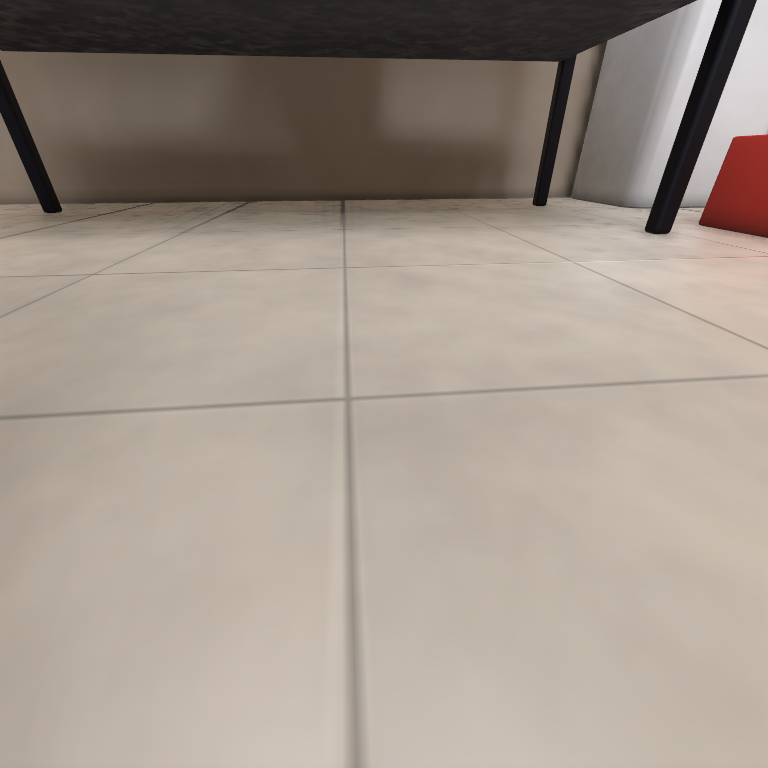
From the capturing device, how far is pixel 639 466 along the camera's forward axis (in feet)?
0.57

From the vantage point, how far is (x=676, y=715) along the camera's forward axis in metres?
0.10

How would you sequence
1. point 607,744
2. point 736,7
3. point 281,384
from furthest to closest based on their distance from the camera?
point 736,7 > point 281,384 > point 607,744

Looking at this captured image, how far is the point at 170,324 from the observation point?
1.068 feet

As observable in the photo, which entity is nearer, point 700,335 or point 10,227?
point 700,335

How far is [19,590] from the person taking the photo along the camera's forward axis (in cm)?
12.4

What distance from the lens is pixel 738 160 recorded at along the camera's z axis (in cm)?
70.8

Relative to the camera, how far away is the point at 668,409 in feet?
0.70

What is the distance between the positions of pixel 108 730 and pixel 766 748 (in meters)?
0.16

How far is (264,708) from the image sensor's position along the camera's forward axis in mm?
98

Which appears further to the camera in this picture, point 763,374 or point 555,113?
point 555,113

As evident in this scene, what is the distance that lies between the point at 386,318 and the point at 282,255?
0.996 feet

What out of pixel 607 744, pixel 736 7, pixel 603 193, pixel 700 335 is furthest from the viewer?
pixel 603 193

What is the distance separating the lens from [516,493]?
160 mm

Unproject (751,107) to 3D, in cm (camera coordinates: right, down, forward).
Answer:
(95.5, -71.8, 96.0)

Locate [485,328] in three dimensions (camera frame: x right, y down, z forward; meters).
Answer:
(0.087, -0.047, 0.316)

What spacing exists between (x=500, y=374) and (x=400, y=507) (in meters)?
0.13

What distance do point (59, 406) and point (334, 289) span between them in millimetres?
265

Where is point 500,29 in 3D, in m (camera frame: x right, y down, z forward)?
(0.227, -0.692, 0.722)

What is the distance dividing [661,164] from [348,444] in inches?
50.98

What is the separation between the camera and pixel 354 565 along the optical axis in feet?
0.43

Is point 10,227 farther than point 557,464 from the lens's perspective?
Yes

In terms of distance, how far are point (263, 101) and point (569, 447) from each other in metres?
1.42
